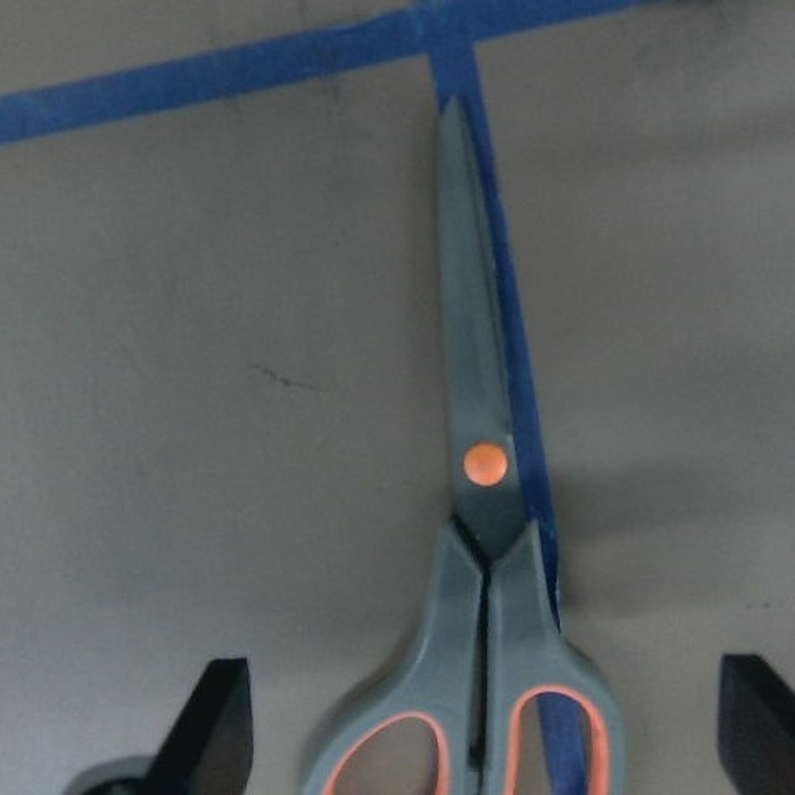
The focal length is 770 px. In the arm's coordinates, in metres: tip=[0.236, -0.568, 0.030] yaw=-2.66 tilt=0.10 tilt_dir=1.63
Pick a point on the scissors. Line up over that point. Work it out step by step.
Scissors: pixel (491, 545)
Spot straight below the gripper: (475, 617)
Error right in the image ≈ 0.004 m
Error up in the image ≈ 0.018 m
Image right, in the arm's axes = (cos(yaw), sin(yaw)) = (cos(-2.66), sin(-2.66)) = (-0.886, -0.463)
Image up, in the arm's axes = (-sin(yaw), cos(yaw)) = (0.463, -0.886)
Move = error right × image right + error up × image up = 0.004 × (-0.886, -0.463) + 0.018 × (0.463, -0.886) = (0.005, -0.018) m
Goal = tip + move = (0.236, -0.568) + (0.005, -0.018) = (0.241, -0.586) m
Length of the move = √(0.005² + (-0.018)²) = 0.019 m
Lined up already (within 0.02 m)? 0.019 < 0.02, so yes
